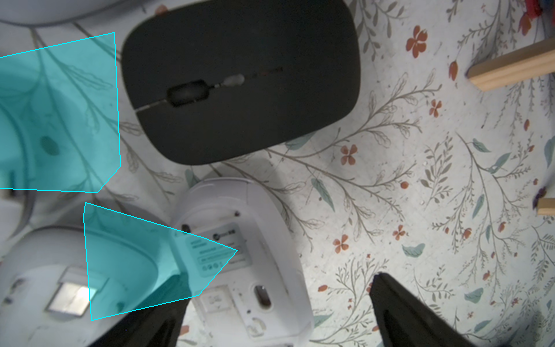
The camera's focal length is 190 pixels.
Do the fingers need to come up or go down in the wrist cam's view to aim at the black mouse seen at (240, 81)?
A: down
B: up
B: up
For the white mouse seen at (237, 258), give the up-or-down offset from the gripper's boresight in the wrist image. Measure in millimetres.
Up by 16 millimeters.
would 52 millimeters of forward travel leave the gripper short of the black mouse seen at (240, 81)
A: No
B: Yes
A: No
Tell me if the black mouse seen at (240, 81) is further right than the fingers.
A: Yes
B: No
B: No
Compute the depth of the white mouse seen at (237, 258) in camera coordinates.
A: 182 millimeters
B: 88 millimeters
B: 88 millimeters
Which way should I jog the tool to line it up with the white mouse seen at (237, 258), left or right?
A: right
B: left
B: left
